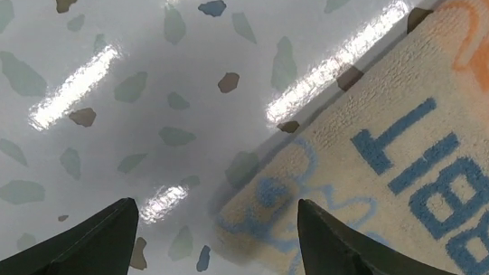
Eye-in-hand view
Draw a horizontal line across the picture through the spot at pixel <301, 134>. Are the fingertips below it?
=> Yes.
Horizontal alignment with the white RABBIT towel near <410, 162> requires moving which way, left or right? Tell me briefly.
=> Easy: right.
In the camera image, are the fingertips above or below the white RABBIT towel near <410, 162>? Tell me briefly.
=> The fingertips appear below the white RABBIT towel near <410, 162> in the camera image.
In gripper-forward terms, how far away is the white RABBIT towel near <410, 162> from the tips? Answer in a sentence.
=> The white RABBIT towel near <410, 162> is 1 inch ahead.
